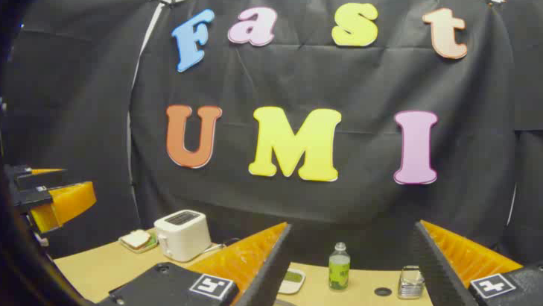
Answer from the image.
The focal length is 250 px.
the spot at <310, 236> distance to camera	34.8in.
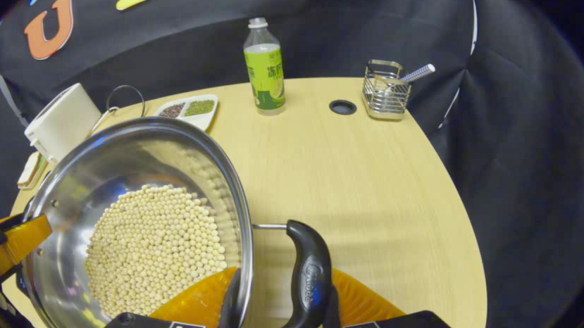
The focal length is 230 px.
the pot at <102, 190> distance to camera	7.4in.
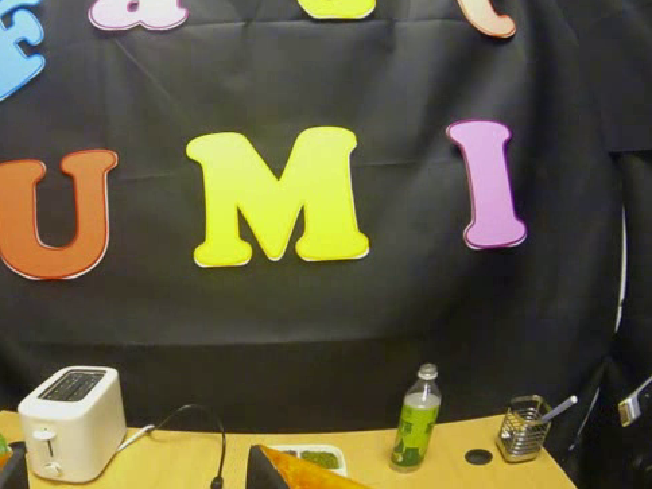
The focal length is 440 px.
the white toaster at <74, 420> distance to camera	19.7in.
